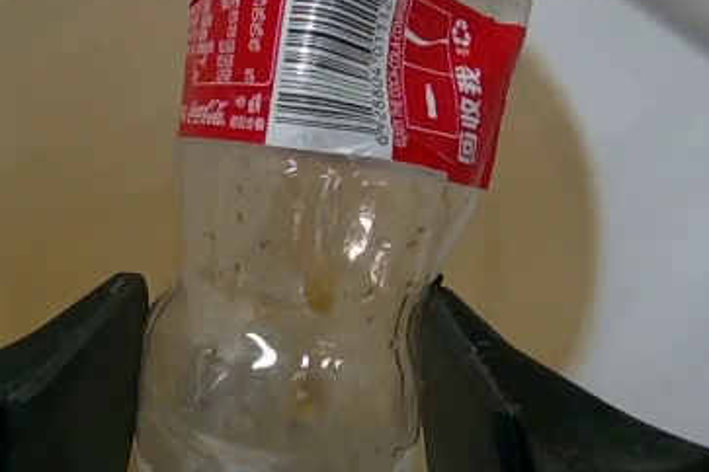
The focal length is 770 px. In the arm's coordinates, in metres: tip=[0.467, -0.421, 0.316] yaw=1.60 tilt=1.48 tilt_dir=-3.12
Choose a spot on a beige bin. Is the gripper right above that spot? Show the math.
Beige bin: at (6, 180)
Spot straight below the gripper: (281, 301)
Gap right in the image ≈ -0.115 m
Gap up in the image ≈ 0.107 m
Image right, in the arm's axes = (cos(yaw), sin(yaw)) = (cos(1.60), sin(1.60)) = (-0.029, 1.000)
Image up, in the arm's axes = (-sin(yaw), cos(yaw)) = (-1.000, -0.029)
Move = gap right * image right + gap up * image up = -0.115 * (-0.029, 1.000) + 0.107 * (-1.000, -0.029) = (-0.104, -0.118) m
New position = tip + move = (0.467, -0.421) + (-0.104, -0.118) = (0.363, -0.539) m
Length of the move = sqrt((-0.104)^2 + (-0.118)^2) = 0.157 m
Lined up (within 0.02 m)? 0.157 >= 0.02, so no
